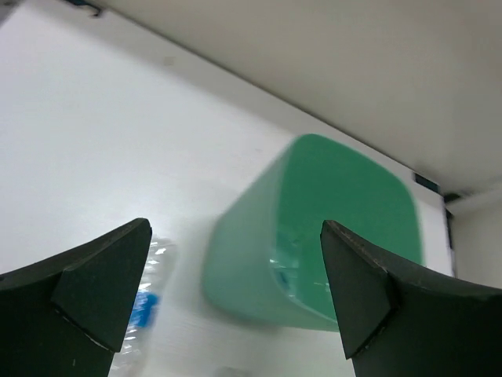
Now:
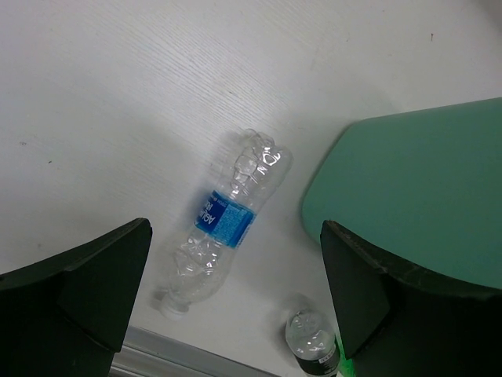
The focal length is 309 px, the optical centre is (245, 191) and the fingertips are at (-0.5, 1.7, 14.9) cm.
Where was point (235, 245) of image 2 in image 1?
[145, 324]
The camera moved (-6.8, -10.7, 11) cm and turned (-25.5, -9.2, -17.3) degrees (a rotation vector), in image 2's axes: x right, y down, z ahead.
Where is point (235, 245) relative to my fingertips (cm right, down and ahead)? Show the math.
In image 1: (145, 324)
Lens distortion: small
Corrected for the turn = (145, 324) rotated by (25.5, 9.2, 17.3) degrees = (191, 154)
Shift in y = 154 - 245 = -91 px
Pixels from centre = 154 - 191 = -37 px
Depth = (focal length * move down - pixels from centre * move ahead) / shift = (309 * (-10.7) - (-37) * 11) / (-91) = (-3306.3 - (-407)) / (-91) = -2899.3 / (-91) = 31.9 cm
Right of the camera = (x - centre x) * depth / focal length = (235 - 245) * 31.9 / 309 = -1.0 cm
Down from the camera = (y - centre y) * depth / focal length = (245 - 191) * 31.9 / 309 = 5.6 cm
From the fingertips = (right, down, depth) - fingertips = (-1.0, 5.6, 31.9) - (-0.5, 1.7, 14.9) = (-0.5, 3.9, 17.0) cm
Between the fingers? no
